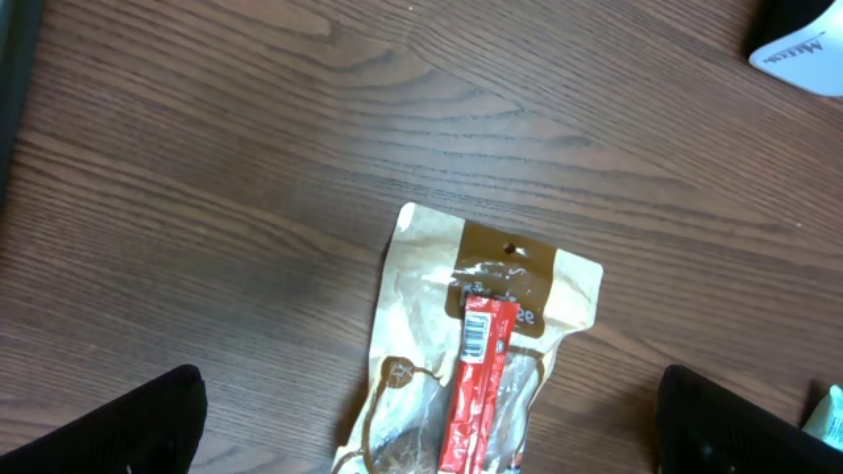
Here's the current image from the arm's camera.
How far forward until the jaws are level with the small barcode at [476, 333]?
14.1 cm.

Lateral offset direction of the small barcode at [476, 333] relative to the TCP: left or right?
Right.

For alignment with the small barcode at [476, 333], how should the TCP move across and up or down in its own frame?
3.3 cm right and 9.7 cm down.

